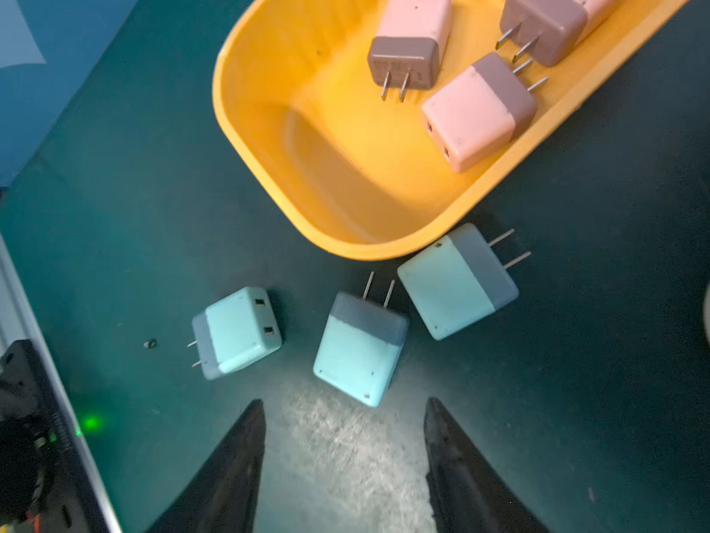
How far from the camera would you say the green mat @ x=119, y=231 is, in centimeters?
26
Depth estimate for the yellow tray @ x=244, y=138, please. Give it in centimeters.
15
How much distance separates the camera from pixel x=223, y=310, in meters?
0.18
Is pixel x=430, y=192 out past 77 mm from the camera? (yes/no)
yes
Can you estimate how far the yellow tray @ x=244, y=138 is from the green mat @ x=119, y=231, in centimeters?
19
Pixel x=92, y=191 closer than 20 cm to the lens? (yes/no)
no
